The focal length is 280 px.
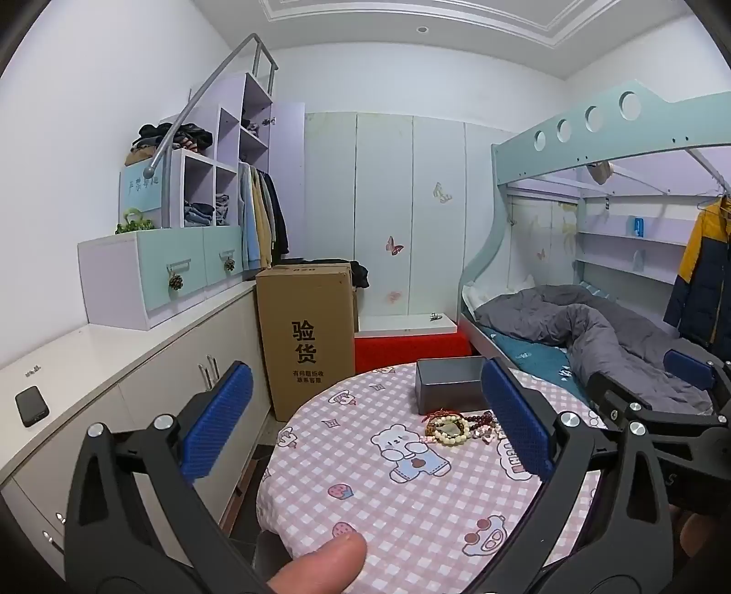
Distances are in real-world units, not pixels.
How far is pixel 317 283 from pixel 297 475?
38.29 inches

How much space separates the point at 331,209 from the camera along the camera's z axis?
6.160 ft

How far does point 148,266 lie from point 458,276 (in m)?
1.88

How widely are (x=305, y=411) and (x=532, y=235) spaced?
213.1 centimetres

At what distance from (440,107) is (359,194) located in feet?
3.04

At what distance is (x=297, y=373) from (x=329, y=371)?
16.1 centimetres

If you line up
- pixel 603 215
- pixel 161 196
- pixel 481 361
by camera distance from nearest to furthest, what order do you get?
pixel 481 361 < pixel 161 196 < pixel 603 215

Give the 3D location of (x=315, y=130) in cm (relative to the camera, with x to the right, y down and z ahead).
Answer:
(-36.6, -106.1, 176.4)

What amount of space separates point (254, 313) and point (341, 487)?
1.09 meters

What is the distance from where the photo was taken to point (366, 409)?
476 mm

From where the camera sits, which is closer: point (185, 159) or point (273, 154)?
point (185, 159)

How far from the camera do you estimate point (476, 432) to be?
15.26 inches

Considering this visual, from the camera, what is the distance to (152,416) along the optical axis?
1.575 ft

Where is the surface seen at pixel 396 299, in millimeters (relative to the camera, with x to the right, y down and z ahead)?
(203, 123, 2013)

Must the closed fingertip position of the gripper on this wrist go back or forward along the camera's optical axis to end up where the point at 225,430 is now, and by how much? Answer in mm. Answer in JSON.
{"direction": "back", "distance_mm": 49}

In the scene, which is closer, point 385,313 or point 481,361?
point 481,361

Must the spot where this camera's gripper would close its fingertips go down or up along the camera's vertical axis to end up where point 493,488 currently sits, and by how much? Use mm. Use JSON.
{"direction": "down", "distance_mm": 236}

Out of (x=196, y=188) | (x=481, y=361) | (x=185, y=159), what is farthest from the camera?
(x=196, y=188)

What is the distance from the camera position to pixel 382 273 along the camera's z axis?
1.98 m

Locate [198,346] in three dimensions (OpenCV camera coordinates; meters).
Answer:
(-0.538, 0.207, 0.767)

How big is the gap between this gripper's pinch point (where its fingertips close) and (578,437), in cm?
9.8

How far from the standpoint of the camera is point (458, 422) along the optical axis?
411 mm

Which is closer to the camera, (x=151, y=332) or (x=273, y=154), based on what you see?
(x=151, y=332)

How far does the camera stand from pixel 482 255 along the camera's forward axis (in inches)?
76.85

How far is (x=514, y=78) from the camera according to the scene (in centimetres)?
171.0

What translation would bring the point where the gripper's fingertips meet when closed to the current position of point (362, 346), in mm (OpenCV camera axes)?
(-33, 352, 1543)

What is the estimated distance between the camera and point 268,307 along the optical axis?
125.6 centimetres
